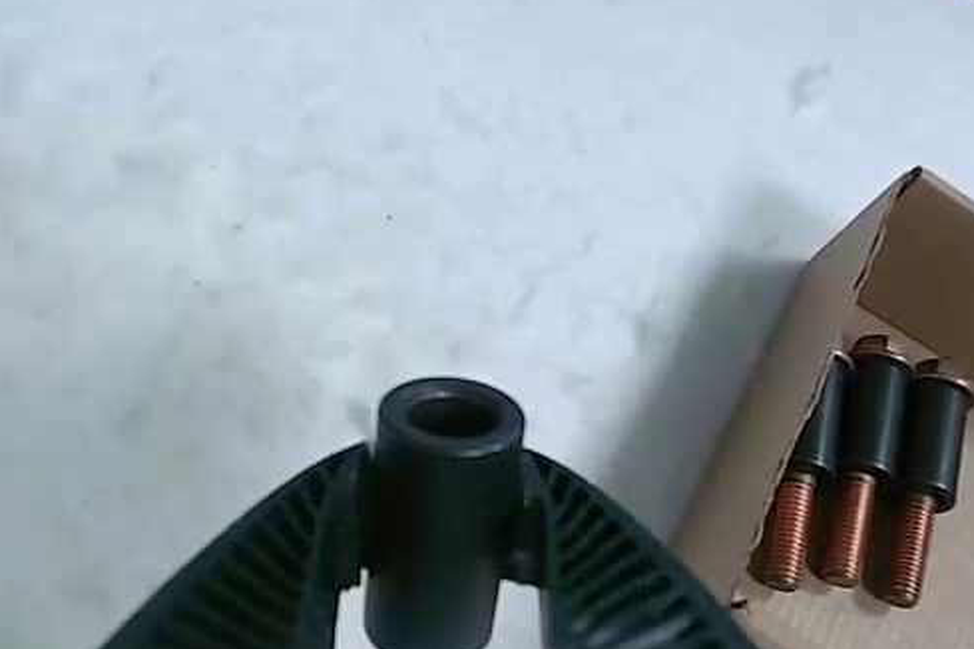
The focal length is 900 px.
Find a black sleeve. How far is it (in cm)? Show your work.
Position in the image: (443, 536)
Edges: (365, 523), (526, 523)
Apparent size = 526 - 365 = 161 px
True size: about 2.3 cm
Distance from the camera = focal length * true size / apparent size = 900 * 2.3 / 161 = 12.9 cm
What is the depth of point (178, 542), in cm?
19.2
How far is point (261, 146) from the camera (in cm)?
24.8
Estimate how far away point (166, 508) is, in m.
0.19
